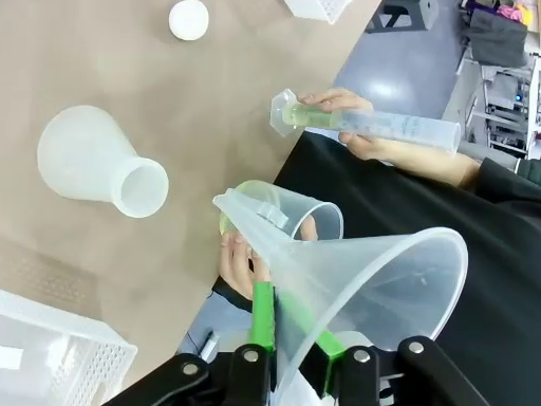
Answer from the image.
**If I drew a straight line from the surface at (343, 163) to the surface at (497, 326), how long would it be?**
36.9 centimetres

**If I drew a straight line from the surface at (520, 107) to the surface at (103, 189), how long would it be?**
552.4 centimetres

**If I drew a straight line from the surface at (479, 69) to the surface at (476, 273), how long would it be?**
489.7 centimetres

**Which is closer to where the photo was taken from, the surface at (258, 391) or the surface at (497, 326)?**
the surface at (258, 391)

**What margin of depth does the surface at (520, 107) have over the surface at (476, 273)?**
384.3 centimetres

